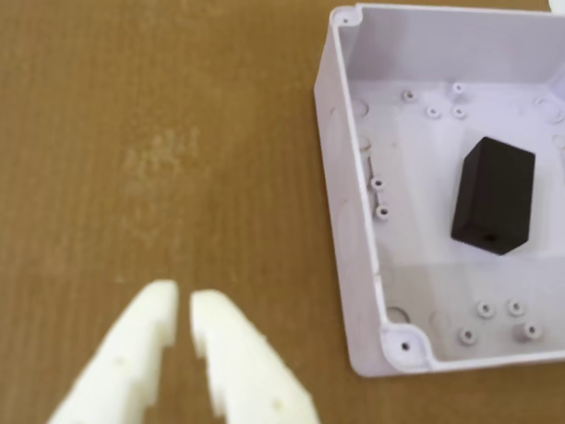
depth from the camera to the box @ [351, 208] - 23.6 centimeters
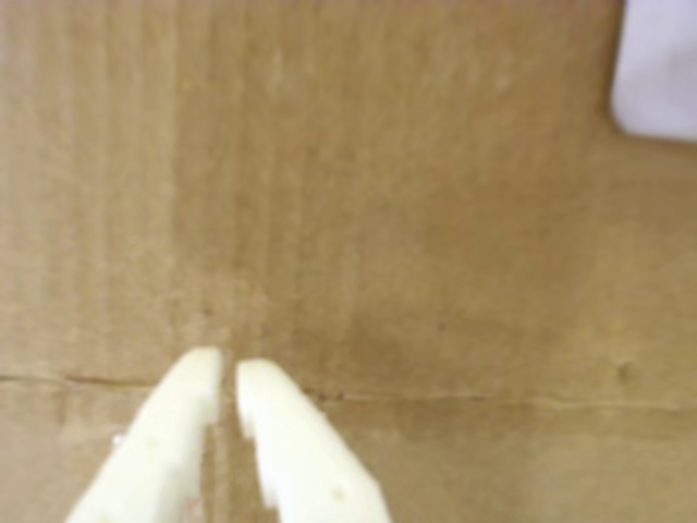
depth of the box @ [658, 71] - 11.8 centimeters
